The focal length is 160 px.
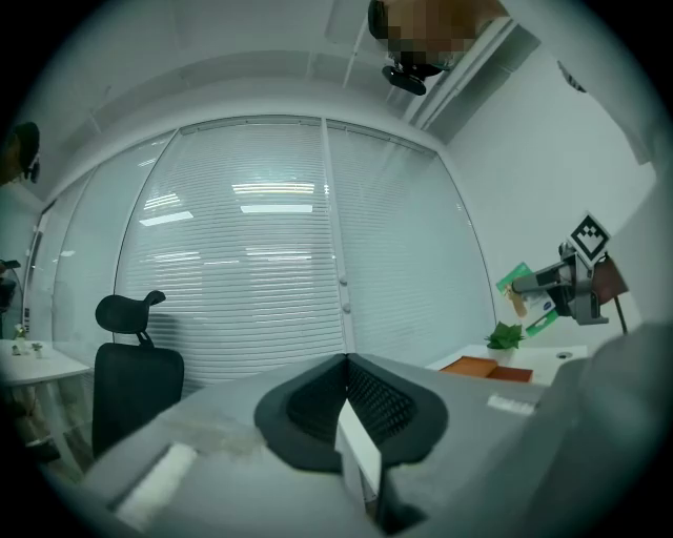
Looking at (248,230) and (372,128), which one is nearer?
(248,230)

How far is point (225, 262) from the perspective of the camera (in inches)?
20.50

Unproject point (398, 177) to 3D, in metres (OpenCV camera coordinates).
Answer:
(0.372, -0.577, 0.866)

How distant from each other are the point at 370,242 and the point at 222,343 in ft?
2.343

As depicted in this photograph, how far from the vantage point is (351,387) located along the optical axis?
0.295 feet

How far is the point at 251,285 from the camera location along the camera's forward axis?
53.0cm

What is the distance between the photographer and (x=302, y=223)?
2.073 ft

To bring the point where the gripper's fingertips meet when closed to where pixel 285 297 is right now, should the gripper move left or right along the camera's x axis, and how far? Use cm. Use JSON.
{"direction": "left", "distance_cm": 19.7}

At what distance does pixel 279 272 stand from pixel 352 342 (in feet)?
1.245

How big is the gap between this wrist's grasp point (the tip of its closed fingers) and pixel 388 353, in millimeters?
609

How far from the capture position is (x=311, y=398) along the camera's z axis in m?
0.064

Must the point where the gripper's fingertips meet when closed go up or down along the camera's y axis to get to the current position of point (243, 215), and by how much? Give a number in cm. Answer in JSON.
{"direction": "up", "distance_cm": 27.5}

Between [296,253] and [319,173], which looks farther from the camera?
[319,173]

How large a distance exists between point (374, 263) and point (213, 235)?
67.5 centimetres

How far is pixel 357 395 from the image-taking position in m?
0.083

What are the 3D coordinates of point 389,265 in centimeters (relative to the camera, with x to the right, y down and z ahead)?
(23.4, -2.1, 69.6)

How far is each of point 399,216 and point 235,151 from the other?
0.934m

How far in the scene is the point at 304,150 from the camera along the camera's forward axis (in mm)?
729

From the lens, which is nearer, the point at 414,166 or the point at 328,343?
the point at 328,343

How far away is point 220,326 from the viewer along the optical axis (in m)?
0.469

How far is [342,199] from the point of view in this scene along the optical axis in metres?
0.713

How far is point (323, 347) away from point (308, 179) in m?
0.738

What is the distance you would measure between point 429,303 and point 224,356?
90.1cm

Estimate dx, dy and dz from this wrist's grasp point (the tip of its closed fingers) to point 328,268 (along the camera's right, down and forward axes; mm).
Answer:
(-44, -60, 508)

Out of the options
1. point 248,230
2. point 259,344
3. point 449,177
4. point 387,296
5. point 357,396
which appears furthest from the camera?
point 449,177

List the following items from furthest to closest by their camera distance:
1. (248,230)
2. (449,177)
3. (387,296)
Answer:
(449,177) → (387,296) → (248,230)

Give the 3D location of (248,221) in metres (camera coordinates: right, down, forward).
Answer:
(-0.358, -0.197, 0.575)
